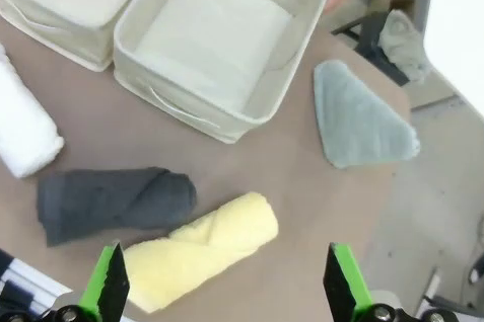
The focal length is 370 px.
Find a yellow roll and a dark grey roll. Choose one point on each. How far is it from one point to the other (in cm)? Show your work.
Yellow roll: at (197, 252), depth ≈ 45.8 cm
Dark grey roll: at (116, 203), depth ≈ 44.4 cm
Difference in the image plane ≈ 11.9 cm
Depth difference = 45.8 − 44.4 = 1.4 cm
Straight-line distance = √(difference in the image plane² + depth difference²) = √(11.9² + 1.4²) = 12.0 cm
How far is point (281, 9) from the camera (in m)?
0.620
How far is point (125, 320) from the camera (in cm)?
62.7
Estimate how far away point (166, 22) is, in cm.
56.2
